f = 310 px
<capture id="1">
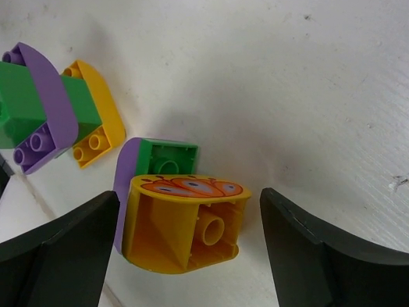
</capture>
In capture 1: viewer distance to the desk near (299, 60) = 152 millimetres
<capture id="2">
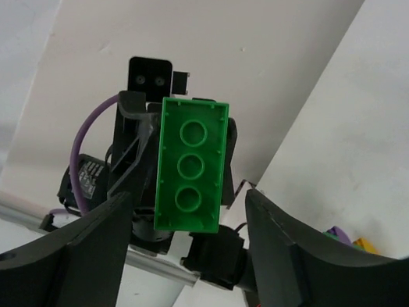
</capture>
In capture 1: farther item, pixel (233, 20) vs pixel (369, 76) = Pixel (233, 20)
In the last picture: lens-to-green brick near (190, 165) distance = 147 millimetres
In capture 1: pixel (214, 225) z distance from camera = 138 millimetres
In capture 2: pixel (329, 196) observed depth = 465 millimetres
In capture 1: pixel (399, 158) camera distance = 135 millimetres
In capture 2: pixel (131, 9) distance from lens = 631 millimetres
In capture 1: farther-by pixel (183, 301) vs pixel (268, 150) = 27 millimetres
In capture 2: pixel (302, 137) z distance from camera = 618 millimetres
